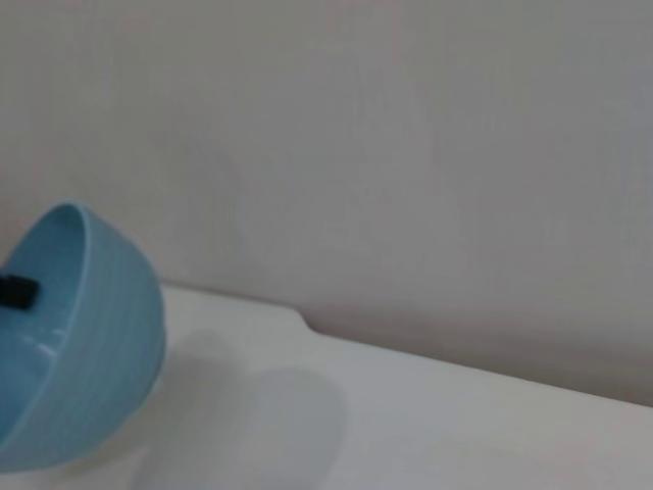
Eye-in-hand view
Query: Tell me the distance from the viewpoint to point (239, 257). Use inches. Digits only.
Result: 23.2
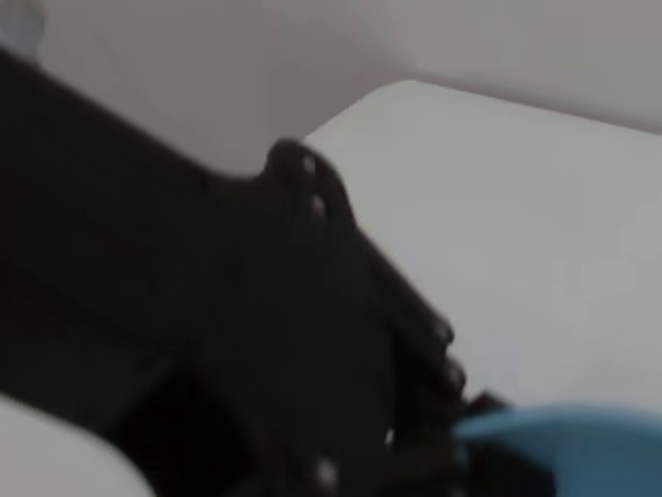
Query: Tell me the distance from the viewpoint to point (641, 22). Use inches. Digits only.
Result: 23.1
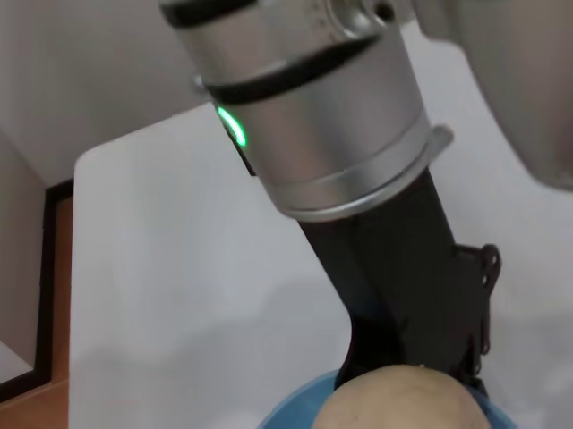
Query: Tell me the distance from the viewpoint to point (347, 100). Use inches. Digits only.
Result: 7.7
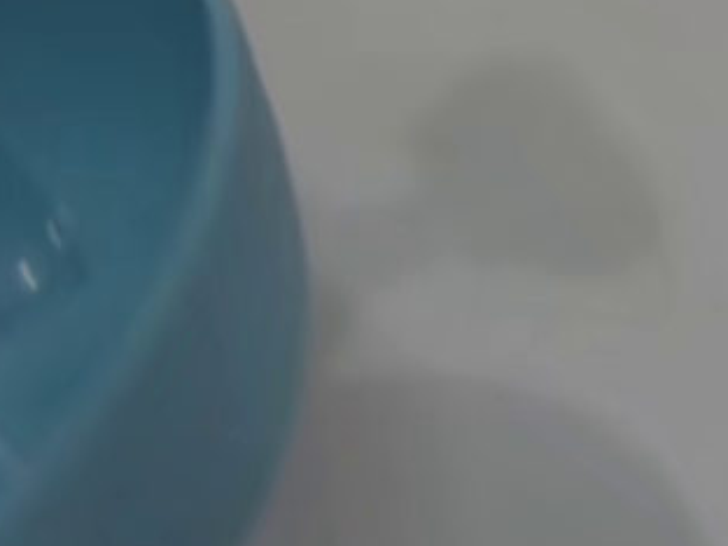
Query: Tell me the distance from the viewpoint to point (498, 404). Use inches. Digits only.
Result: 13.5
